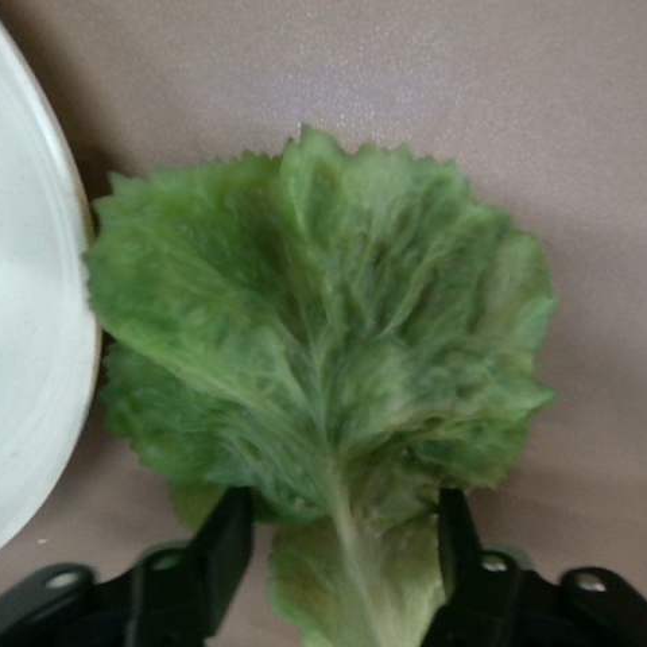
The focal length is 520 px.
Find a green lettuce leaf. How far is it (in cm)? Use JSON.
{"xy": [312, 349], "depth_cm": 11.8}
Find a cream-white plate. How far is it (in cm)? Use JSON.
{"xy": [3, 339], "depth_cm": 14.3}
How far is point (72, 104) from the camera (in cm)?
13.3
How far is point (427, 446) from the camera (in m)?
0.133
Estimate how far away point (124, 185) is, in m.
0.116
